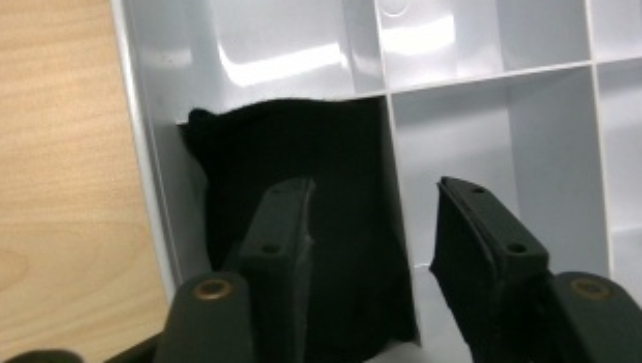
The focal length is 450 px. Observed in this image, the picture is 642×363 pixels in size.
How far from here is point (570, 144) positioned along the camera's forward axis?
0.472ft

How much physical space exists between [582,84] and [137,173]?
0.16 metres

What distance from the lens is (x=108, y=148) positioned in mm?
176

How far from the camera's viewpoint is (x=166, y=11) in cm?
13.1

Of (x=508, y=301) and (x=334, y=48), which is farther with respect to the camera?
(x=334, y=48)

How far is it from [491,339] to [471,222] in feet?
0.07

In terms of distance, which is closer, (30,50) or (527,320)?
(527,320)

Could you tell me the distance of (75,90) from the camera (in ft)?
0.57

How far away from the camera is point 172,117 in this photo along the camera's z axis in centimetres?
12.2

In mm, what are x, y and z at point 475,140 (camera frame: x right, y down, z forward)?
(63, -17, 182)

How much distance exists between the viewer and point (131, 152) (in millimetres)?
176

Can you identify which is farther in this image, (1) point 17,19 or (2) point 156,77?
(1) point 17,19

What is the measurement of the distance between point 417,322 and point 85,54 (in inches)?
6.02

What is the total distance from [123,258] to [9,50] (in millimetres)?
88

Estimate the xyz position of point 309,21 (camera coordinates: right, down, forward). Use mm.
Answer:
(-4, -62, 175)

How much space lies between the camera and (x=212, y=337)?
2.29 inches

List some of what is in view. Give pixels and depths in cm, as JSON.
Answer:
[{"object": "tray", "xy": [139, 94], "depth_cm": 10.0}]

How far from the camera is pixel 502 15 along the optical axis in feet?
0.58
